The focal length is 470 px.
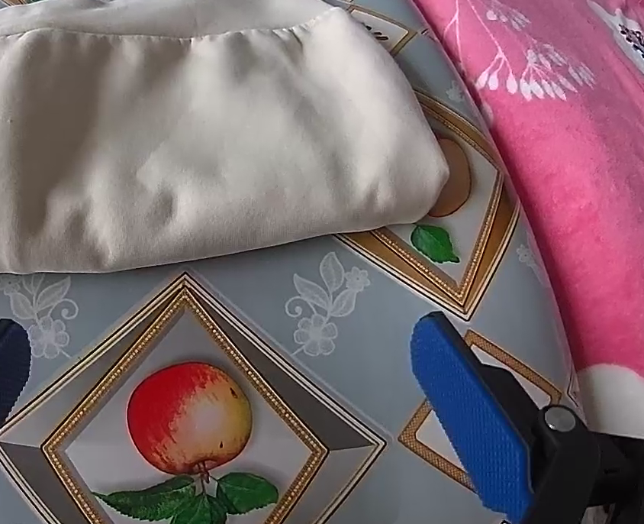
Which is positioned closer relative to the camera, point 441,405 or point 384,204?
point 441,405

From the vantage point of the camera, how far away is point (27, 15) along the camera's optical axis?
0.263 metres

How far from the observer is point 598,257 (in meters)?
0.286

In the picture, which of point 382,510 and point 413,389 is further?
point 413,389

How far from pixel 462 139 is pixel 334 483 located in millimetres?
232

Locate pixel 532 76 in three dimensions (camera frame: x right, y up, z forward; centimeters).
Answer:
(19.8, 15.4, 36.9)

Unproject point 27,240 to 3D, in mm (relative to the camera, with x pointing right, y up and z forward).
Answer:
(-139, 7, 191)

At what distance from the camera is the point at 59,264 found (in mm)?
203

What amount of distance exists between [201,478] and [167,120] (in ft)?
0.652

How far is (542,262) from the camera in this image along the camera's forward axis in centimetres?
27.8

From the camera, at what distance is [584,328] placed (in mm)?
275

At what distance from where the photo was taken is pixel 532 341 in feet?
0.800

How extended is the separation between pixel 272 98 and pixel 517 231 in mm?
176

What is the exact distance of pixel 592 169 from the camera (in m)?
0.314

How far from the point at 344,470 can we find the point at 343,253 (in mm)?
119

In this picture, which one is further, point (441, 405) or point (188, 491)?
point (188, 491)

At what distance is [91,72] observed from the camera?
0.826 feet

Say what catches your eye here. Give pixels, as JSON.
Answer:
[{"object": "pink flowered blanket", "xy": [642, 184]}]
